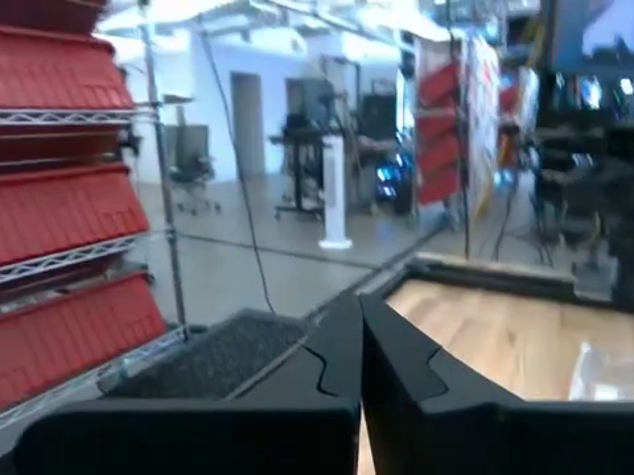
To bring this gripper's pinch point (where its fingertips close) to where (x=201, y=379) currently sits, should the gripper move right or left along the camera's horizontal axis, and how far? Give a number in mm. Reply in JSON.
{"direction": "left", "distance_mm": 225}

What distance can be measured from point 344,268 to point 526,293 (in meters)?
2.50

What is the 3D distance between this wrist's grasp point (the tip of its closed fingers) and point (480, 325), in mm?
585

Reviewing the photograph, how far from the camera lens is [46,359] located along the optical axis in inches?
42.42

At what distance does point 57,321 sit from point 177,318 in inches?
13.57

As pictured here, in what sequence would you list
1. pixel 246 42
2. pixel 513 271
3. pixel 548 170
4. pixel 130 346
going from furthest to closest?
1. pixel 246 42
2. pixel 130 346
3. pixel 513 271
4. pixel 548 170

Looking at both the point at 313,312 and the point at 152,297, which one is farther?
the point at 313,312

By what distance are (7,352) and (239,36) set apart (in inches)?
173.83

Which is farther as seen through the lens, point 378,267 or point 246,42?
point 246,42

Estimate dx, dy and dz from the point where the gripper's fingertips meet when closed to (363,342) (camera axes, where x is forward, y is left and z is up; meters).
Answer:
(-0.025, 0.002, 0.000)

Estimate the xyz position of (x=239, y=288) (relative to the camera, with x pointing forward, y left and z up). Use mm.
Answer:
(2942, 528, -349)

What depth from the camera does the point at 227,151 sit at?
4.89m

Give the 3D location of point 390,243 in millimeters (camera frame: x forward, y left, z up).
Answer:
(3883, -666, -55)

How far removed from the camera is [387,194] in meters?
4.62

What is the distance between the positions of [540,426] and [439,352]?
0.04 m

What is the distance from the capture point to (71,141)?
1.12 m

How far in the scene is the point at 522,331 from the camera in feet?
2.00

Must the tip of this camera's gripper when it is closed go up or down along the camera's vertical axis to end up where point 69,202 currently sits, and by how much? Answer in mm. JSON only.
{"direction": "up", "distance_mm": 110}

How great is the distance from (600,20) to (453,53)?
2.97 metres

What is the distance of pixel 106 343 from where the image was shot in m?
1.20

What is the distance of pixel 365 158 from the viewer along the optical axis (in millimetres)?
4624

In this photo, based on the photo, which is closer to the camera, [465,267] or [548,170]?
[548,170]

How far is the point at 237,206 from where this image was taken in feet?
16.27

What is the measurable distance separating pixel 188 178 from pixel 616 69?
181.94 inches

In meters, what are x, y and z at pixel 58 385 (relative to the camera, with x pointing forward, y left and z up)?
(1.072, 0.650, -0.374)

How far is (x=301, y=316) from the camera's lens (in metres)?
2.45

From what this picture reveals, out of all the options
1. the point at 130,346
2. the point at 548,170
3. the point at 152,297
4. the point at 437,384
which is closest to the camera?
the point at 437,384
